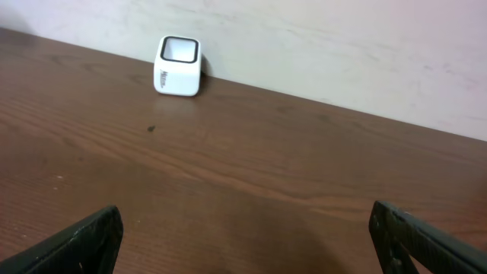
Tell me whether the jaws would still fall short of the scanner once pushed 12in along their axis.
yes
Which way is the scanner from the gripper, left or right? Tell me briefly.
Confirmed: left.
